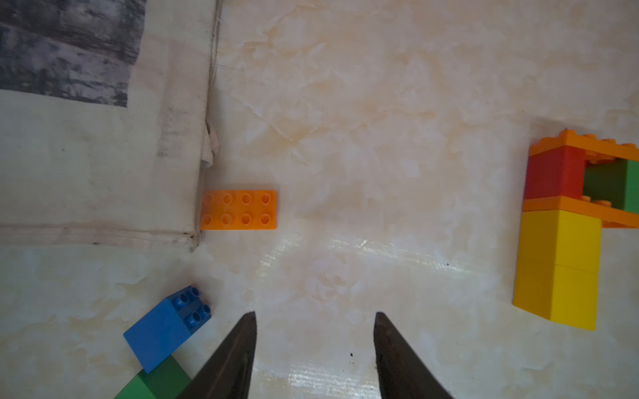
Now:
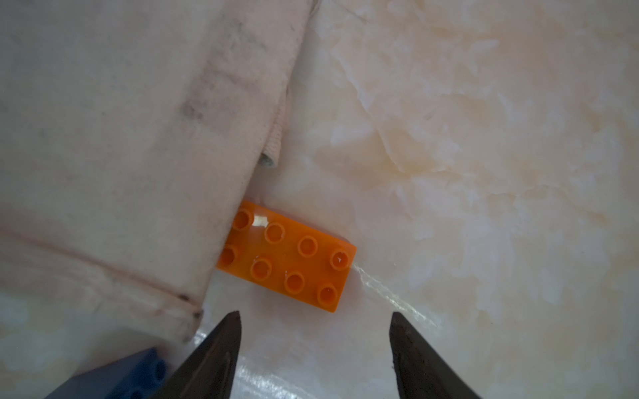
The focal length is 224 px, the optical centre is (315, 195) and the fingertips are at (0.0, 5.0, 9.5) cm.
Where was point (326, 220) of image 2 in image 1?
[257, 184]
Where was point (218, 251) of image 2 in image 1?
[193, 208]
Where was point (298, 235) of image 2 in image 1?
[240, 195]
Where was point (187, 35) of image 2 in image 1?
[149, 124]
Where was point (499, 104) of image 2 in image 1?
[338, 77]
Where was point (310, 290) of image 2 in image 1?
[255, 220]
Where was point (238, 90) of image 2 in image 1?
[179, 137]
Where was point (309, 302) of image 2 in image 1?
[258, 228]
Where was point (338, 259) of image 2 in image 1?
[265, 199]
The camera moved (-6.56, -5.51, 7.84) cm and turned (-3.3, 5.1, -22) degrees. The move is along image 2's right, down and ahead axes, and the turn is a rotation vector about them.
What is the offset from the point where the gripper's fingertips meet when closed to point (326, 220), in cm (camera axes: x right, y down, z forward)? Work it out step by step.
Match in image 1: (257, 184)
Lens distortion: small
Without the rotation = (257, 184) rotated by (3.3, -5.1, 22) degrees = (246, 145)
Shift in x = 246 - 326 = -80 px
Pixels from centre = 246 - 315 = -69 px
Depth = (focal length * move right - pixels from centre * move ahead) / shift = (224 * (-6.56) - (-69) * 7.84) / (-80) = (-1469.44 - (-540.96)) / (-80) = -928.48 / (-80) = 11.6 cm
Right of the camera = (x - centre x) * depth / focal length = (326 - 315) * 11.6 / 224 = 0.6 cm
Down from the camera = (y - centre y) * depth / focal length = (220 - 195) * 11.6 / 224 = 1.3 cm
Offset = (right, down, depth) - fingertips = (0.6, 1.3, 11.6) - (0.0, 5.0, 9.5) = (0.6, -3.7, 2.1) cm
Between the fingers? no
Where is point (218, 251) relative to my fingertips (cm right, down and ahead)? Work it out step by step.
Match in image 1: (193, 208)
Lens distortion: small
Without the rotation = (193, 208) rotated by (3.3, -5.1, 22) degrees = (172, 142)
Shift in y = 142 - 251 = -109 px
Pixels from centre = 142 - 195 = -53 px
Depth = (focal length * move down - pixels from centre * move ahead) / shift = (224 * (-5.51) - (-53) * 7.84) / (-109) = (-1234.24 - (-415.52)) / (-109) = -818.72 / (-109) = 7.5 cm
Right of the camera = (x - centre x) * depth / focal length = (218 - 315) * 7.5 / 224 = -3.2 cm
Down from the camera = (y - centre y) * depth / focal length = (251 - 195) * 7.5 / 224 = 1.9 cm
Offset = (right, down, depth) - fingertips = (-3.2, 1.9, 7.5) - (0.0, 5.0, 9.5) = (-3.2, -3.1, -2.0) cm
Between the fingers? no
